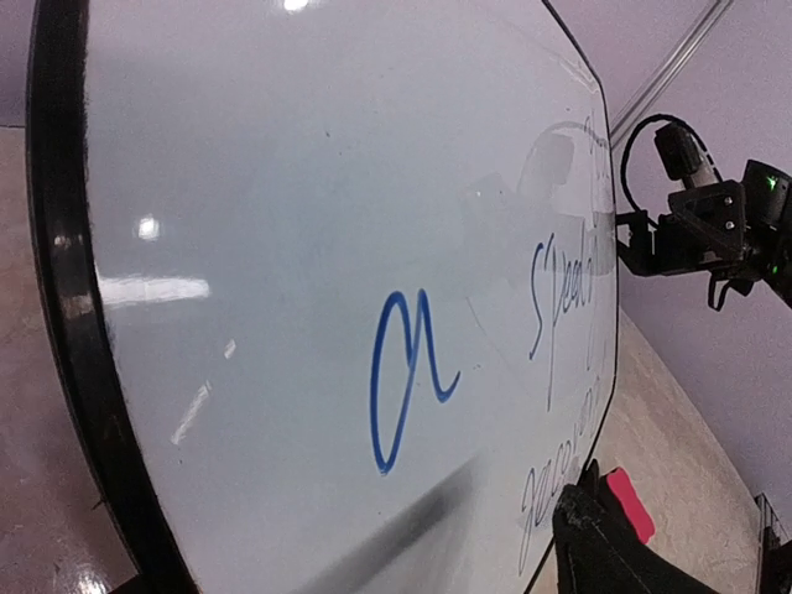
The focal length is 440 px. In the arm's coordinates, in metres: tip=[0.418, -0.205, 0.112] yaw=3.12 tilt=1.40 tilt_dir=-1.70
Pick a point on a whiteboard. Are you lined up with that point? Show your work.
Whiteboard: pixel (350, 197)
Spot straight below the gripper: (402, 514)
Error right in the image ≈ -0.041 m
Error up in the image ≈ 0.028 m
Image right, in the arm's axes = (cos(yaw), sin(yaw)) = (cos(3.12), sin(3.12)) = (-1.000, 0.022)
Image up, in the arm's axes = (-sin(yaw), cos(yaw)) = (-0.022, -1.000)
Move = error right * image right + error up * image up = -0.041 * (-1.000, 0.022) + 0.028 * (-0.022, -1.000) = (0.040, -0.029) m
Goal = tip + move = (0.418, -0.205) + (0.040, -0.029) = (0.458, -0.234) m
Distance to move = sqrt(0.040^2 + (-0.029)^2) = 0.049 m
Lined up (within 0.02 m)? 0.049 >= 0.02, so no
